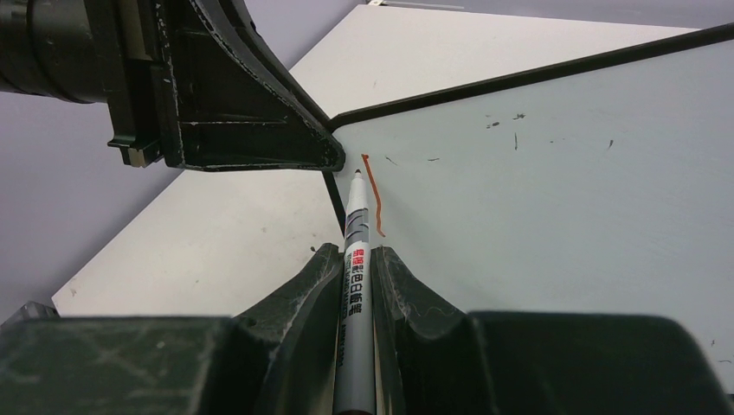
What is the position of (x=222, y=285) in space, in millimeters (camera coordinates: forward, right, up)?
(423, -160, -89)

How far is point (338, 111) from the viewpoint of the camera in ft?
1.77

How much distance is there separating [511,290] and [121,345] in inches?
8.39

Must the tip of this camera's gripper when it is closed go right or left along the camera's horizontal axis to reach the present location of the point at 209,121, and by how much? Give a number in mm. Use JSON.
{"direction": "left", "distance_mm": 70}

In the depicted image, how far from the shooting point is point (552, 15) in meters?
0.52

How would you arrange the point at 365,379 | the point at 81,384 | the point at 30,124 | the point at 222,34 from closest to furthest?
the point at 81,384, the point at 365,379, the point at 222,34, the point at 30,124

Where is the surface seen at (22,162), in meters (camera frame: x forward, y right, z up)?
(0.452, -0.416, 0.055)

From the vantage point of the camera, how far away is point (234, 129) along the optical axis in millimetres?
180

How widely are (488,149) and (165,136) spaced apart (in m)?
0.15

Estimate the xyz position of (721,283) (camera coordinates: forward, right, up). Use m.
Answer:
(0.186, 0.179, -0.038)

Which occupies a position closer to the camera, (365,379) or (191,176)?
(365,379)

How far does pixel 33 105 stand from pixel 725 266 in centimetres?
64.4

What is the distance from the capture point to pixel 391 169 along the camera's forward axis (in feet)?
0.64

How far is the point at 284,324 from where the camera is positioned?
7.1cm

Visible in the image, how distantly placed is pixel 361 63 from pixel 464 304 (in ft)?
1.56

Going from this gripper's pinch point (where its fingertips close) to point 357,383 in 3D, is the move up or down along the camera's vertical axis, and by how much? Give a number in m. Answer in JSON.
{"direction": "down", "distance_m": 0.023}

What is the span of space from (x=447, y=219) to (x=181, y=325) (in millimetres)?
181

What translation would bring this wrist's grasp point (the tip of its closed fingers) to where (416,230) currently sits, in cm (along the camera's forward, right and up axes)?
(5.9, 3.2, 0.5)

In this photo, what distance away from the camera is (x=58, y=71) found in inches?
6.44

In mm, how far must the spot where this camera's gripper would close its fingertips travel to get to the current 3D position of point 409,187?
63

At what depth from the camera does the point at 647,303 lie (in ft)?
0.65

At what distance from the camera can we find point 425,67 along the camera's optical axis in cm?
53.9

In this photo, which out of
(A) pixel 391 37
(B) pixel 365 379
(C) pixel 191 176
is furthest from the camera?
(A) pixel 391 37

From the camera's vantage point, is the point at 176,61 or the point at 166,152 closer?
the point at 176,61

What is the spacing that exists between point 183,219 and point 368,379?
1.616 feet

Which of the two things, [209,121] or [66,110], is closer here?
[209,121]

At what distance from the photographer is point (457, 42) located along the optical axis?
0.55 meters
